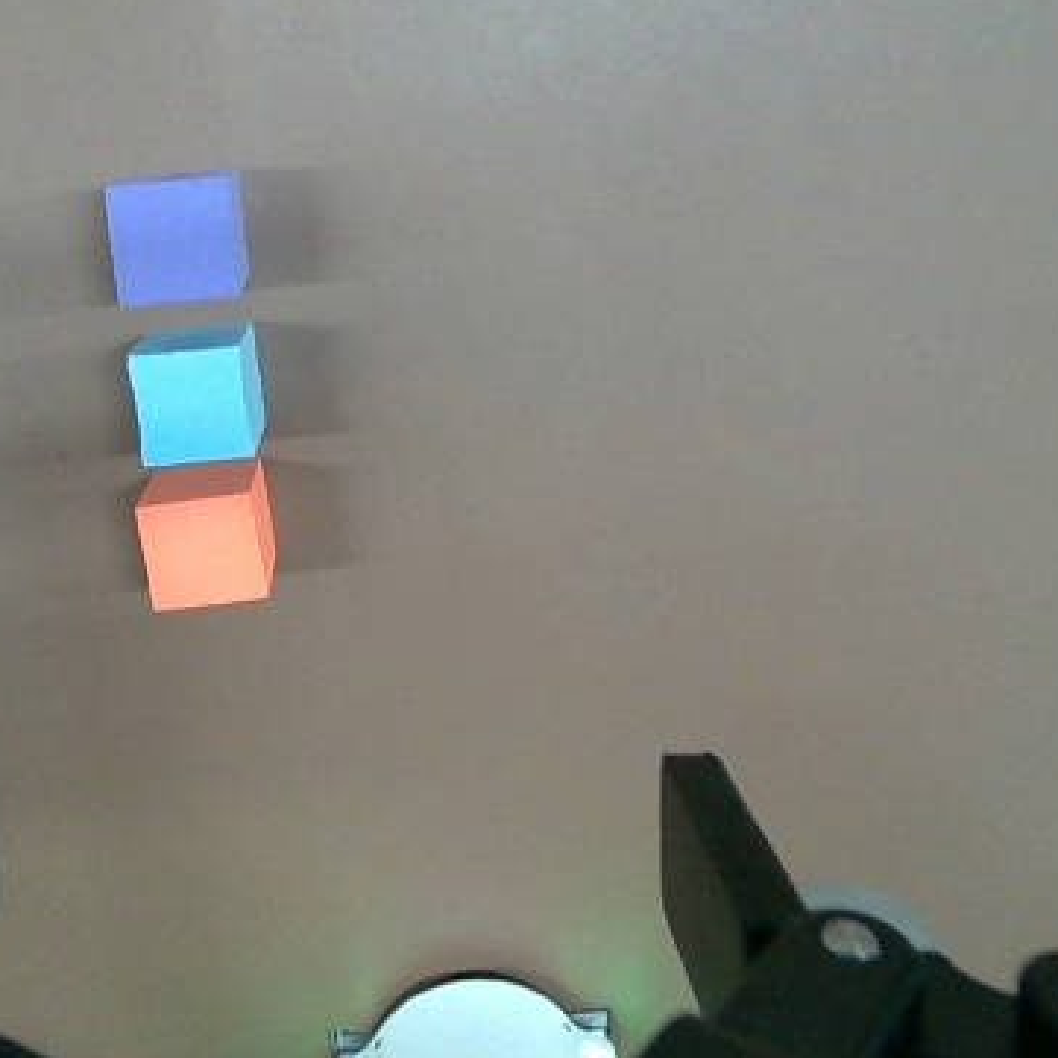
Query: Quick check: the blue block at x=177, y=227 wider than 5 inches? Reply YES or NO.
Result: NO
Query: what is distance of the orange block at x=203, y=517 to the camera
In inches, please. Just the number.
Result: 23
